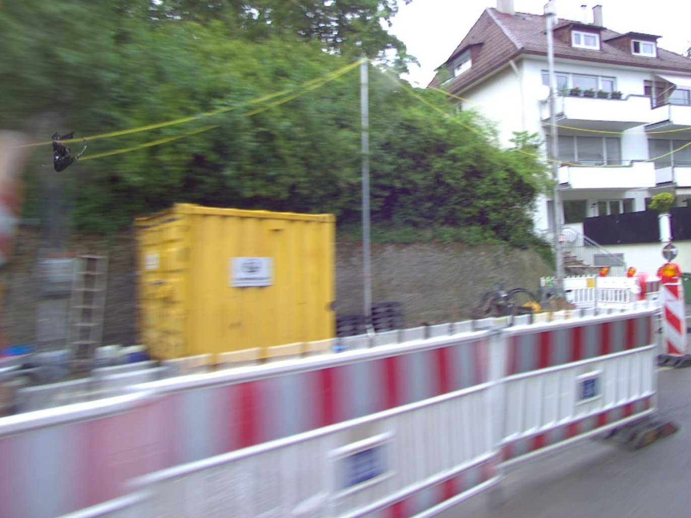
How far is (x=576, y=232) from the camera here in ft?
67.7

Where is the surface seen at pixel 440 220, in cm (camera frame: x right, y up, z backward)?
(264, 100, -1361)

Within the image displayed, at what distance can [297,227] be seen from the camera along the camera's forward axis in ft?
25.3

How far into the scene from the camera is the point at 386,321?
1093 cm

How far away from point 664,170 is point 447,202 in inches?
602

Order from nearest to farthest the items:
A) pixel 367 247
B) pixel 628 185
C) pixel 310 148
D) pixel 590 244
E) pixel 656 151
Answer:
pixel 310 148 → pixel 367 247 → pixel 590 244 → pixel 628 185 → pixel 656 151

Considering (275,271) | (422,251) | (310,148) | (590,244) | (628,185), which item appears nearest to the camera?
(275,271)

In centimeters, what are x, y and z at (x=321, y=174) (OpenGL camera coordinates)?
(-52, 178, -1088)

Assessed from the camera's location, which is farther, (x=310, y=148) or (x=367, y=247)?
(x=367, y=247)

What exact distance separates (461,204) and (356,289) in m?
4.44

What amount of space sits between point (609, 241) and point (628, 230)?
0.95 metres

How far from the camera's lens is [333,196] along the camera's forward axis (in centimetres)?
1124

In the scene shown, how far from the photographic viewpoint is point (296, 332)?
769 cm

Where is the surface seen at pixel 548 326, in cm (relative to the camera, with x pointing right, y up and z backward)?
(472, -151, -1141)

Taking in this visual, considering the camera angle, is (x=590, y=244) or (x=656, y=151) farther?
(x=656, y=151)

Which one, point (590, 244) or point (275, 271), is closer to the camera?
point (275, 271)

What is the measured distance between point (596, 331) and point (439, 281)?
12.4 feet

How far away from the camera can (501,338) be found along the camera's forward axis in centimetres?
971

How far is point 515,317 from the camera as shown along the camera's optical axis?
1085 cm

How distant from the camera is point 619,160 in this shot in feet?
74.6

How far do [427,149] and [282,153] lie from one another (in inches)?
195

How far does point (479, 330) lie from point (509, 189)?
456cm

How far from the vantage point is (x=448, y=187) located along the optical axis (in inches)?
520
